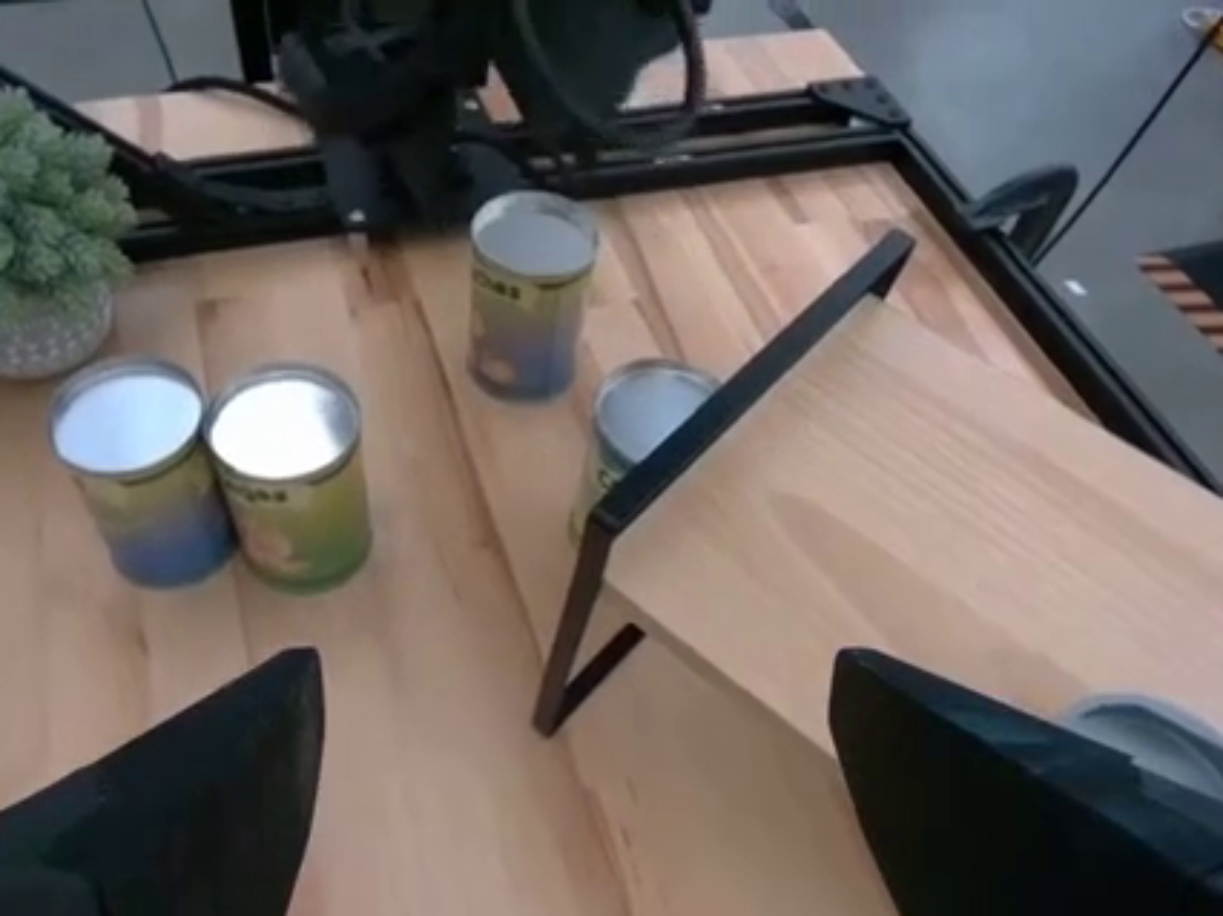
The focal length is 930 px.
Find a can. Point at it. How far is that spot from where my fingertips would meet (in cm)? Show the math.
Where the fingertips would meet: pixel (594, 680), depth: about 10.9 cm
Can: pixel (130, 400), depth: about 41.2 cm
Forward = object depth - fingertip depth = 41.2 - 10.9 = 30.3 cm
Right of the fingertips: about -17.6 cm
Down from the fingertips: about -7.2 cm
Total distance = sqrt(forward^2 + right^2 + down^2) = sqrt(30.3^2 + (-17.6)^2 + (-7.2)^2) = 35.8 cm
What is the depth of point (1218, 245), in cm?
205.0
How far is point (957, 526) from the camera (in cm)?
33.9
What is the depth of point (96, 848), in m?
0.06
